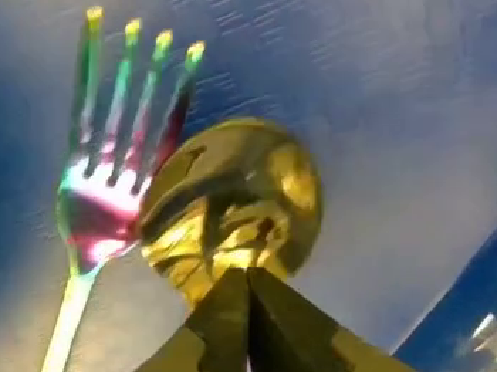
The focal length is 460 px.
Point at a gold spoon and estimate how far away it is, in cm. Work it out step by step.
Location: (232, 212)
Endpoints: (138, 239), (319, 179)
Size in pixels = sqrt((319 - 138)**2 + (239 - 179)**2) = 191 px
True size ~ 4.6 cm
Depth = focal length * true size / size in pixels = 460 * 4.6 / 191 = 11.1 cm
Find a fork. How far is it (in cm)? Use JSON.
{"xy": [114, 162], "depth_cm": 11.0}
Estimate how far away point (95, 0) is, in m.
0.09
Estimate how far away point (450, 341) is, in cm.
12.9
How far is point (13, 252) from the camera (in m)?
0.13
